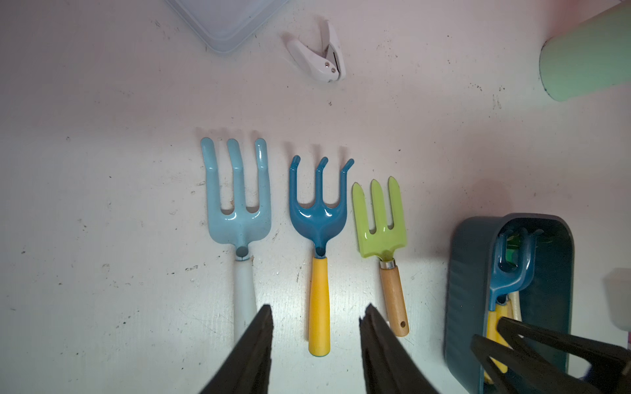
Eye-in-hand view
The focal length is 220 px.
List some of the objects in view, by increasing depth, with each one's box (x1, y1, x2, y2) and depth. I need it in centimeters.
translucent plastic container: [166, 0, 287, 53]; 20.8 cm
blue garden fork: [201, 138, 271, 343]; 23.2 cm
white hole punch: [287, 20, 346, 82]; 24.4 cm
blue garden fork: [289, 155, 354, 357]; 25.9 cm
green garden fork: [352, 177, 409, 337]; 29.0 cm
dark teal plastic bin: [444, 213, 574, 394]; 32.3 cm

